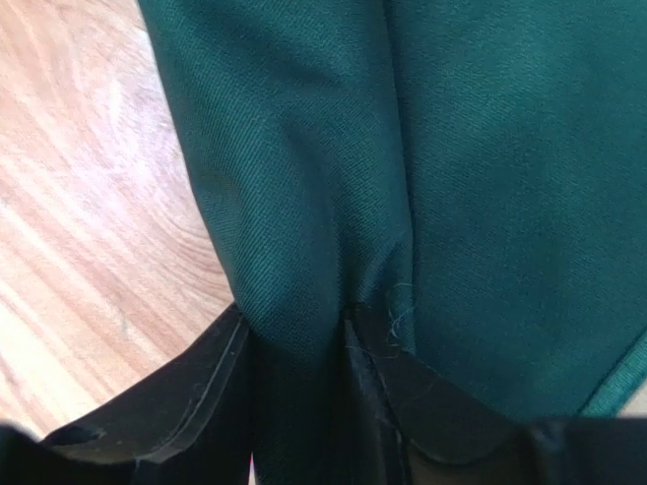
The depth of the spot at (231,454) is 10cm.
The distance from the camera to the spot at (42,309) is 17cm.
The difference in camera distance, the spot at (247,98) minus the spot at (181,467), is 6cm.
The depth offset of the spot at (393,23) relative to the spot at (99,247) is -2cm.
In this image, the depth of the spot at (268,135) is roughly 12cm.
